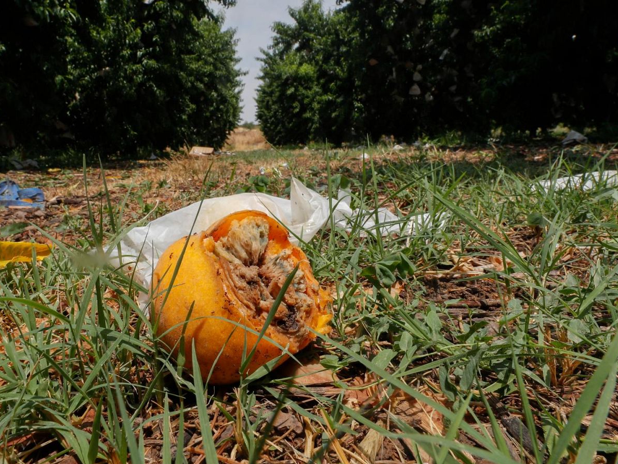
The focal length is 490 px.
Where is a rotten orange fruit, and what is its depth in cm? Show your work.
Location: (236, 296)
Edge pixels: (152, 303), (323, 290)
Span in the image = sqrt((323 - 152)^2 + (303 - 290)^2) = 171 px
True span: about 6.9 cm
Distance from the camera = focal length * true span / span in the image = 490 * 6.9 / 171 = 19.8 cm
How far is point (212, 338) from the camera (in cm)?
17.9
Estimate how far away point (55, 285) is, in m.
0.26
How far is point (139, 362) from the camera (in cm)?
19.8
